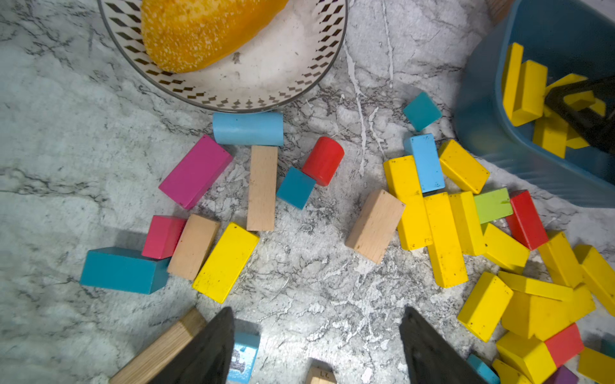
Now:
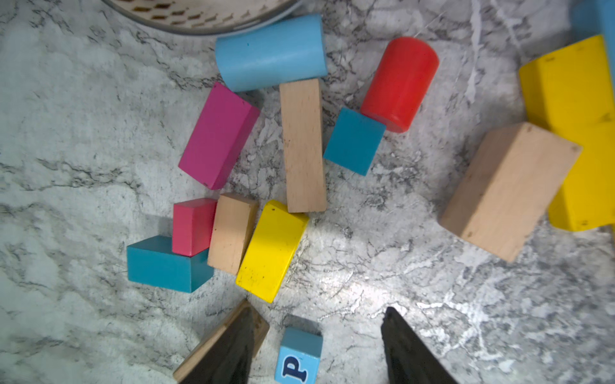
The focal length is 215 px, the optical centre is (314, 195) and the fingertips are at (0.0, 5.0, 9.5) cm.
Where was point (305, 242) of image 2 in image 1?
[255, 256]
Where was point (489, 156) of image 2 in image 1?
[368, 205]
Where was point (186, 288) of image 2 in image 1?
[145, 289]
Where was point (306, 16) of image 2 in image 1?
[274, 113]
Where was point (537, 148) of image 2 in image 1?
[387, 203]
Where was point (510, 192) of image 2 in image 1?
[376, 224]
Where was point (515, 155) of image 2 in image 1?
[378, 205]
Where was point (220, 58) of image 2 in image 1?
[215, 122]
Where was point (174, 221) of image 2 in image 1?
[150, 229]
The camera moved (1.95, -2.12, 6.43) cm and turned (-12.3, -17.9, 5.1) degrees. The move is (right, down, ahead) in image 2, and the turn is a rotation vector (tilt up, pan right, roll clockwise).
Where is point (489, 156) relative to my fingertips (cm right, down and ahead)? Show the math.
In image 1: (368, 205)
Lens distortion: small
Corrected for the turn = (368, 205) rotated by (12.3, 17.9, -5.1) degrees = (449, 147)
Parallax in x = 449 - 489 = -40 px
Pixels from centre = 449 - 314 = 135 px
Depth = (focal length · move right - pixels from centre · move ahead) / parallax = (215 · 1.95 - 135 · 6.43) / (-40) = (419.25 - 868.05) / (-40) = -448.8 / (-40) = 11.2 cm
Right of the camera = (x - centre x) · depth / focal length = (489 - 314) · 11.2 / 215 = 9.1 cm
Down from the camera = (y - centre y) · depth / focal length = (156 - 195) · 11.2 / 215 = -2.0 cm
From the fingertips = (right, down, depth) - fingertips = (9.1, -2.0, 11.2) - (0.0, 5.0, 9.5) = (9.1, -7.0, 1.7) cm
Would closing now pinch that exact spot? no
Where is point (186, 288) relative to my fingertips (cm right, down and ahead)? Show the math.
In image 1: (145, 289)
Lens distortion: small
Corrected for the turn = (145, 289) rotated by (12.3, 17.9, -5.1) degrees = (246, 237)
Parallax in x = 246 - 186 = 60 px
Pixels from centre = 246 - 314 = -68 px
Depth = (focal length · move right - pixels from centre · move ahead) / parallax = (215 · 1.95 - (-68) · 6.43) / 60 = (419.25 - (-437.24)) / 60 = 856.49 / 60 = 14.3 cm
Right of the camera ≈ -8.5 cm
Down from the camera ≈ 5.8 cm
From the fingertips = (right, down, depth) - fingertips = (-8.5, 5.8, 14.3) - (0.0, 5.0, 9.5) = (-8.5, 0.8, 4.8) cm
Would closing now pinch that exact spot? no
